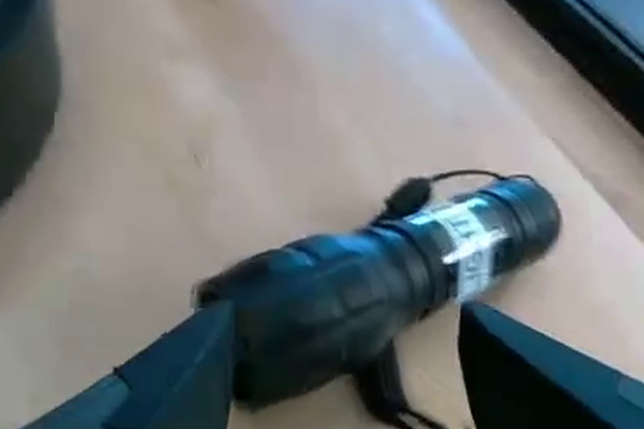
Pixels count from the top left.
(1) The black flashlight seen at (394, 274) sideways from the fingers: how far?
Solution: Right 1.1 centimetres.
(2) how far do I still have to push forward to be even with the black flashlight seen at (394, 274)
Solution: 3.7 centimetres.
